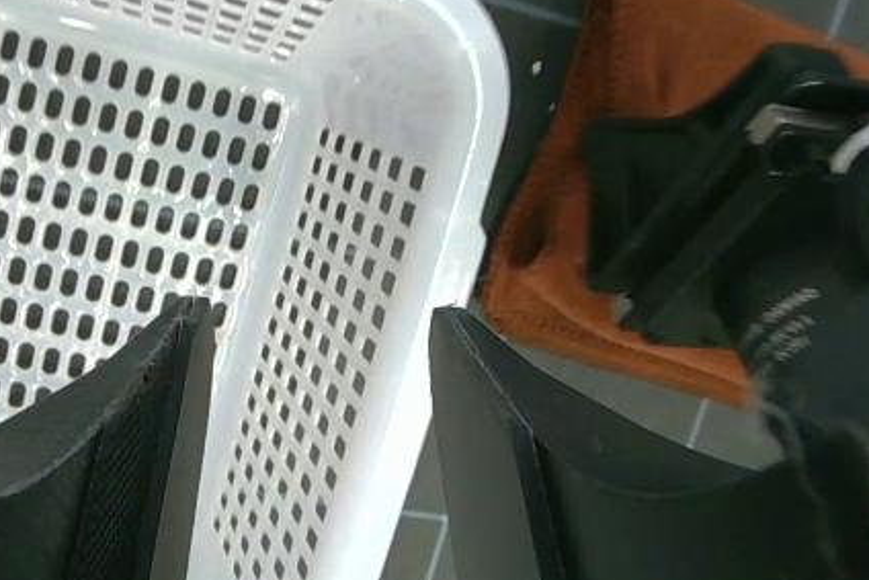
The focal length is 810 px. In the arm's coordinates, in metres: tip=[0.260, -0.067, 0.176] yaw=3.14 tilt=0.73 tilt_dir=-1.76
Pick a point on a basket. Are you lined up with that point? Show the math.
Basket: at (23, 85)
Where the gripper would land, going straight down: (256, 201)
Gap right in the image ≈ -0.082 m
Gap up in the image ≈ 0.044 m
Image right, in the arm's axes = (cos(yaw), sin(yaw)) = (cos(3.14), sin(3.14)) = (-1.000, 0.002)
Image up, in the arm's axes = (-sin(yaw), cos(yaw)) = (-0.002, -1.000)
Move = gap right * image right + gap up * image up = -0.082 * (-1.000, 0.002) + 0.044 * (-0.002, -1.000) = (0.082, -0.044) m
Target = tip + move = (0.260, -0.067) + (0.082, -0.044) = (0.342, -0.111) m
Distance to move = sqrt(0.082^2 + (-0.044)^2) = 0.093 m
Lined up (within 0.02 m)? 0.093 >= 0.02, so no
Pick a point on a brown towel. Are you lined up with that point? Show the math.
Brown towel: at (660, 42)
Where the gripper would land, going straight down: (256, 201)
Gap right in the image ≈ 0.153 m
Gap up in the image ≈ 0.059 m
Image right, in the arm's axes = (cos(yaw), sin(yaw)) = (cos(3.14), sin(3.14)) = (-1.000, 0.002)
Image up, in the arm's axes = (-sin(yaw), cos(yaw)) = (-0.002, -1.000)
Move = gap right * image right + gap up * image up = 0.153 * (-1.000, 0.002) + 0.059 * (-0.002, -1.000) = (-0.153, -0.059) m
Target = tip + move = (0.260, -0.067) + (-0.153, -0.059) = (0.107, -0.126) m
Distance to move = sqrt((-0.153)^2 + (-0.059)^2) = 0.164 m
Lined up (within 0.02 m)? 0.164 >= 0.02, so no
